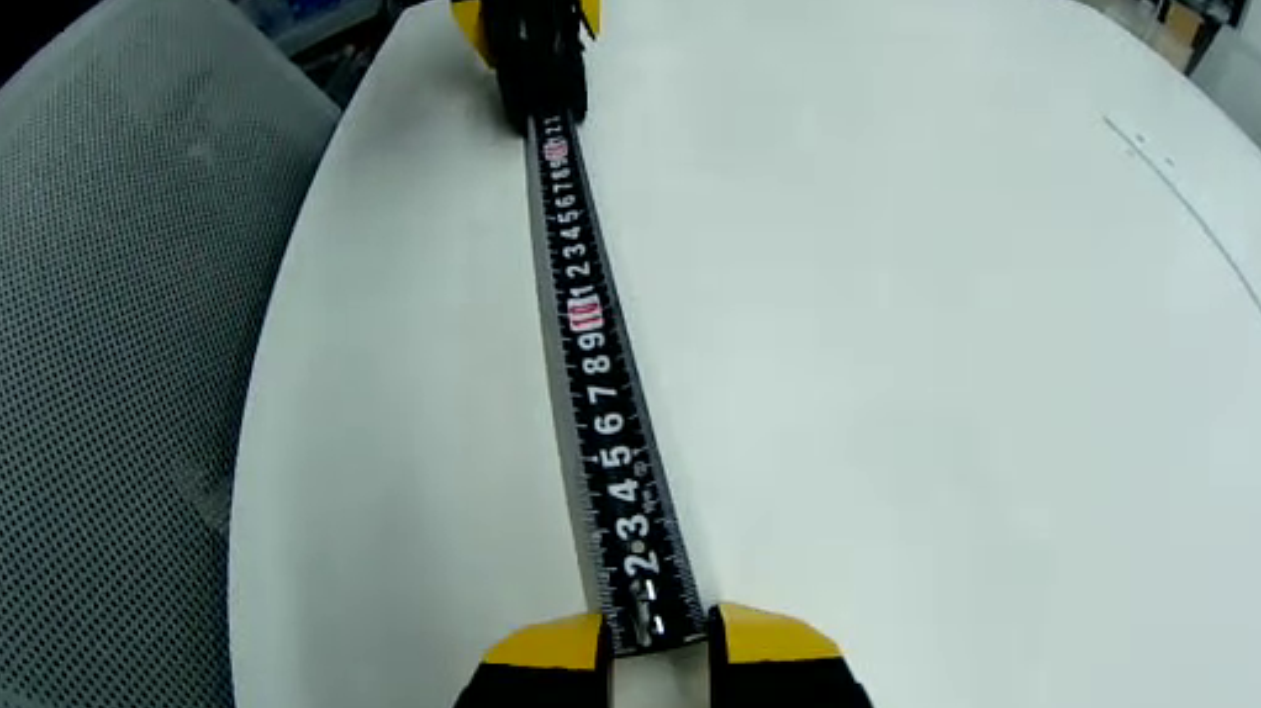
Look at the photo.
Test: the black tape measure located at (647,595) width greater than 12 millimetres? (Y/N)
Y.
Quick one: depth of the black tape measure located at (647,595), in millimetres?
113
